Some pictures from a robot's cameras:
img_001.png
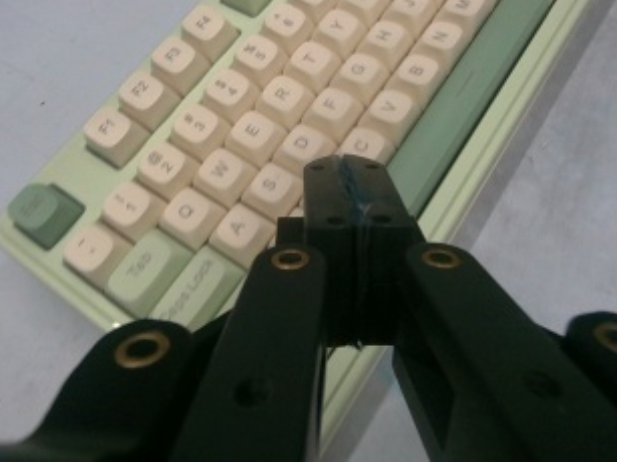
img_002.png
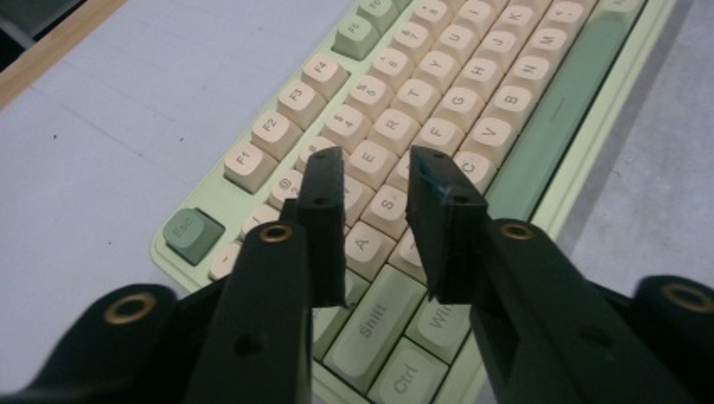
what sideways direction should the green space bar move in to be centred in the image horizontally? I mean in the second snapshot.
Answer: left
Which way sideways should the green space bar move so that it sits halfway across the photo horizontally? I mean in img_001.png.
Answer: left
